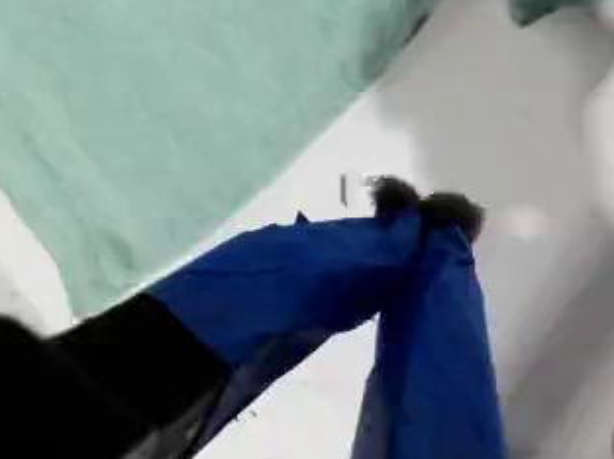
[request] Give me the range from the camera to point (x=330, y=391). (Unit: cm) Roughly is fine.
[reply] 33 centimeters
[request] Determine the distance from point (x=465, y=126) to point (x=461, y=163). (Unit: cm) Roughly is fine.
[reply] 1 centimeter
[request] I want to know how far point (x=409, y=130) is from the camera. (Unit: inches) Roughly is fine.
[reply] 11 inches
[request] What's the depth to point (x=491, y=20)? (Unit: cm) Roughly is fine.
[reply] 25 centimeters
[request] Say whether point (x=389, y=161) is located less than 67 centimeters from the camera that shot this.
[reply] Yes
